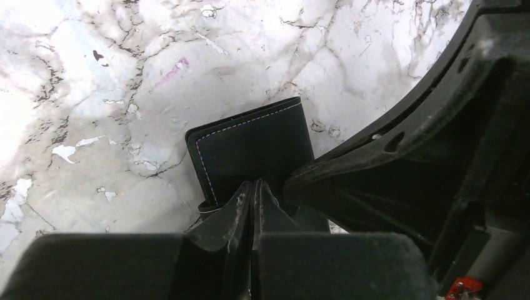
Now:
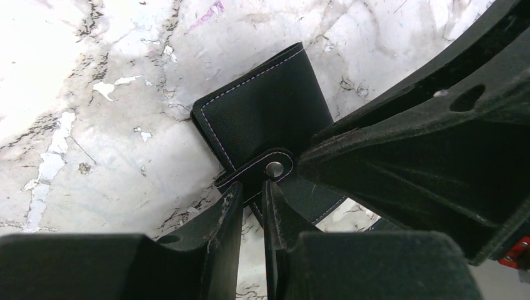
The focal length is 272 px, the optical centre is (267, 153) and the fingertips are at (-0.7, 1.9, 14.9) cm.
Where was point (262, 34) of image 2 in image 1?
[230, 85]
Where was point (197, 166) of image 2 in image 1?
[168, 222]
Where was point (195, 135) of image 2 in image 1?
[164, 189]
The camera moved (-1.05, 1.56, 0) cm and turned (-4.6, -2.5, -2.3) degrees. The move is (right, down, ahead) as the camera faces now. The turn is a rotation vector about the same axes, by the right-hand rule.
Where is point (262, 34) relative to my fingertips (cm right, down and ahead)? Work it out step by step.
In image 1: (230, 85)
Lens distortion: small
Corrected for the turn = (230, 85) rotated by (4.6, 2.5, 2.3) degrees = (245, 60)
Disparity in y = 60 - 34 = 26 px
Pixels from centre = 60 - 153 = -93 px
Depth = (focal length * move down - pixels from centre * move ahead) / disparity = (272 * 1.56 - (-93) * 0) / 26 = (424.32 - 0) / 26 = 424.32 / 26 = 16.3 cm
Right of the camera = (x - centre x) * depth / focal length = (262 - 267) * 16.3 / 272 = -0.3 cm
Down from the camera = (y - centre y) * depth / focal length = (34 - 153) * 16.3 / 272 = -7.1 cm
From the fingertips = (right, down, depth) - fingertips = (-0.3, -7.1, 16.3) - (-0.7, 1.9, 14.9) = (0.4, -9.0, 1.4) cm
Between the fingers? no
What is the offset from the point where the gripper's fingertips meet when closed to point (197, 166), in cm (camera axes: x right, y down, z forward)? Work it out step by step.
In image 1: (168, 222)
Lens distortion: small
Corrected for the turn = (168, 222) rotated by (4.6, 2.5, 2.3) degrees = (181, 195)
Disparity in y = 195 - 166 = 29 px
Pixels from centre = 195 - 153 = 42 px
Depth = (focal length * move down - pixels from centre * move ahead) / disparity = (272 * 1.56 - 42 * 0) / 29 = (424.32 - 0) / 29 = 424.32 / 29 = 14.6 cm
Right of the camera = (x - centre x) * depth / focal length = (197 - 267) * 14.6 / 272 = -3.8 cm
Down from the camera = (y - centre y) * depth / focal length = (166 - 153) * 14.6 / 272 = 0.7 cm
From the fingertips = (right, down, depth) - fingertips = (-3.8, 0.7, 14.6) - (-0.7, 1.9, 14.9) = (-3.1, -1.2, -0.3) cm
Between the fingers? maybe
